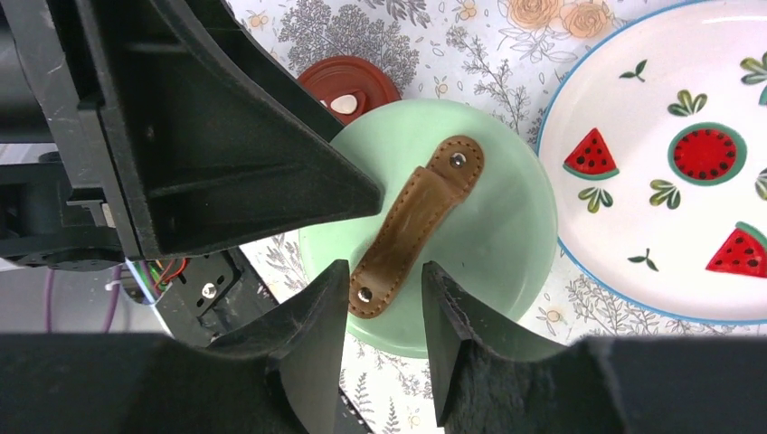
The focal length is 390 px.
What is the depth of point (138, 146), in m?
0.11
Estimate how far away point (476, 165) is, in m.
0.14
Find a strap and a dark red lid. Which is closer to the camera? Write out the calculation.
Strap: at (440, 184), depth ~ 14.1 cm
Dark red lid: at (342, 76), depth ~ 33.7 cm
Depths: 14.1 < 33.7
Answer: strap
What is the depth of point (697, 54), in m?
0.26
